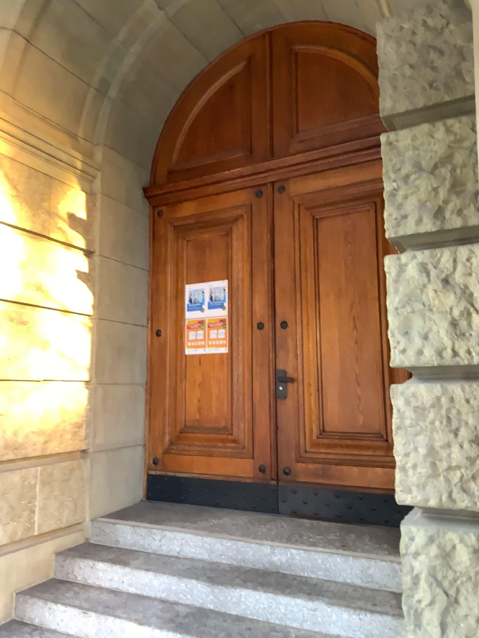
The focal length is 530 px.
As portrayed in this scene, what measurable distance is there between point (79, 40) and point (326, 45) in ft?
6.29

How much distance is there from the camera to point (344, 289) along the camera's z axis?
3891mm

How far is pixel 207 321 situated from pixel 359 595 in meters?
2.31

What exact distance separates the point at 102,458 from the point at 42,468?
576mm

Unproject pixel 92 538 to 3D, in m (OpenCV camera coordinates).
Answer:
(-1.04, 1.60, 3.75)

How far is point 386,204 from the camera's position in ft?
7.00

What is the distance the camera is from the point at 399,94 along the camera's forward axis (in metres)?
2.16

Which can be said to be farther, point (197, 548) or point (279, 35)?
point (279, 35)

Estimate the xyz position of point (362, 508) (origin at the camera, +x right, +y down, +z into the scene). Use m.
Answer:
(0.84, 1.34, 3.60)

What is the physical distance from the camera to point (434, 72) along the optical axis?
2.10 m

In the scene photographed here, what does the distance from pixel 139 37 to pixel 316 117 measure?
1543mm

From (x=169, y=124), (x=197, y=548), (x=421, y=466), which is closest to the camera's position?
(x=421, y=466)

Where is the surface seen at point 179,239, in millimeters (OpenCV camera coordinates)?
(-517, -641, 4652)

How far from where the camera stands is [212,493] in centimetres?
418

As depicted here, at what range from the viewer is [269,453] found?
402cm

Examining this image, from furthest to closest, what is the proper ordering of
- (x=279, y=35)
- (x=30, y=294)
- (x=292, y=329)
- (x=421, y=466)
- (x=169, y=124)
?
(x=169, y=124) → (x=279, y=35) → (x=292, y=329) → (x=30, y=294) → (x=421, y=466)

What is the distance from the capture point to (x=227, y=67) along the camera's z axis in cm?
466

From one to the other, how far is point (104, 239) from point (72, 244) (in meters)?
0.35

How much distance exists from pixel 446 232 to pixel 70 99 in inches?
126

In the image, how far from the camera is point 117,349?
4.30 m

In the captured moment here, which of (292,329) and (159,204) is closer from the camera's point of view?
(292,329)

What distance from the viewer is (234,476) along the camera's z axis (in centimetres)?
413

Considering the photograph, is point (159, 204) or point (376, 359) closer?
point (376, 359)
